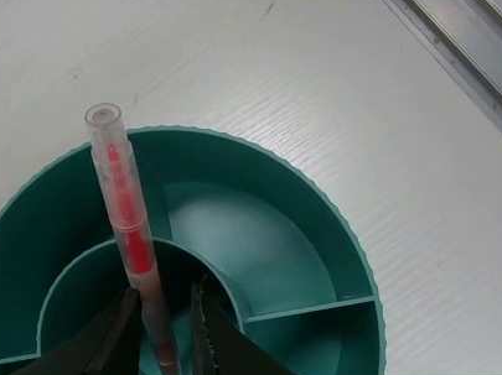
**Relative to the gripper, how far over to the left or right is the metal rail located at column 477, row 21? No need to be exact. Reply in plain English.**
Estimate: 7 in right.

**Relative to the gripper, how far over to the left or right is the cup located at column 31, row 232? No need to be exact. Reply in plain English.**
Estimate: 2 in left.

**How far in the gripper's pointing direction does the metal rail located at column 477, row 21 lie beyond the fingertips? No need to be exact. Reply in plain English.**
Still 7 in.

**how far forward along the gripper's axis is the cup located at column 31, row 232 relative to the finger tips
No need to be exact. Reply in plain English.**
2 in forward.

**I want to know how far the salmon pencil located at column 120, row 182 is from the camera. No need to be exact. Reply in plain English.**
5 in, roughly.

